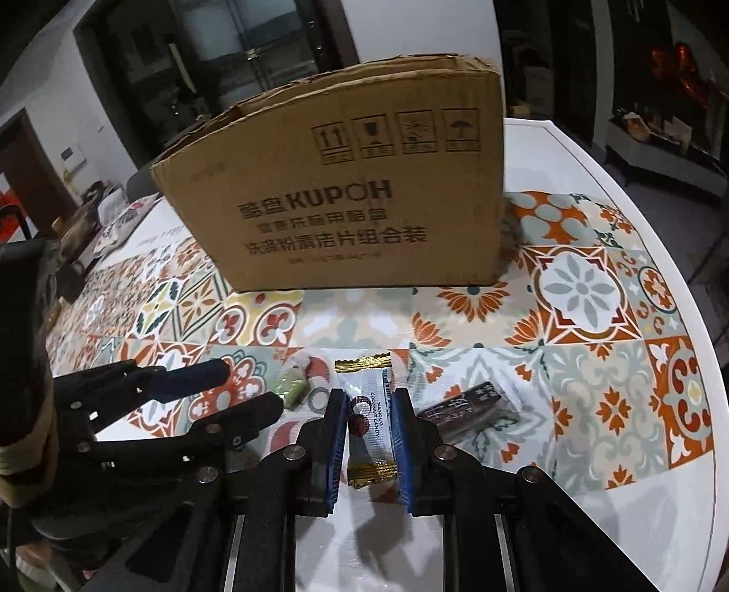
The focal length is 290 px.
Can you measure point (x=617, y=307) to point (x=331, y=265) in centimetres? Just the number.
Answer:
22.5
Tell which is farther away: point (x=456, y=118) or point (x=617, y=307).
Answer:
point (x=617, y=307)
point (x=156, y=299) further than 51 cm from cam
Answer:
no
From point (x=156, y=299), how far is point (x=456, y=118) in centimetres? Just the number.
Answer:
38.6
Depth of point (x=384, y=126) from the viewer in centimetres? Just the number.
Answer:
12.2
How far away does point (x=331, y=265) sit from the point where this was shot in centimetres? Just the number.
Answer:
21.3
